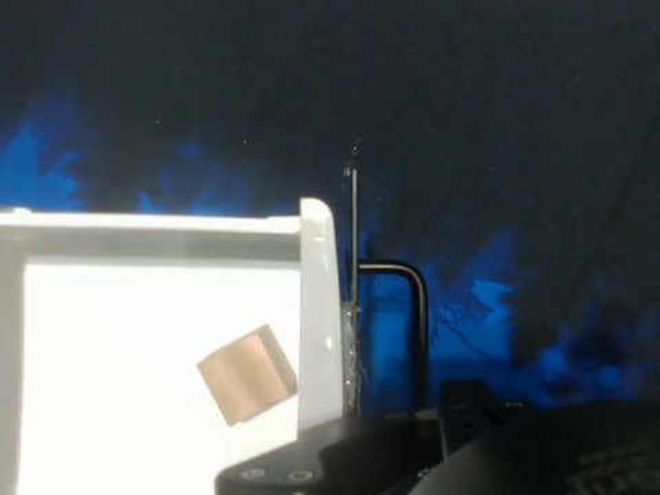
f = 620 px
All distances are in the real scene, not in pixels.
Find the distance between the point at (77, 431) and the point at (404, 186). Roughly 22.7 cm.
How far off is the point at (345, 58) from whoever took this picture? Looks like 39.5 cm.
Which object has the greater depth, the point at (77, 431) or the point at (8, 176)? The point at (8, 176) lies farther out.
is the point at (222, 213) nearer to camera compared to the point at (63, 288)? no
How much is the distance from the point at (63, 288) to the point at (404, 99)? Around 22.5 cm.
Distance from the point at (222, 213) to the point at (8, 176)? 14.0 cm
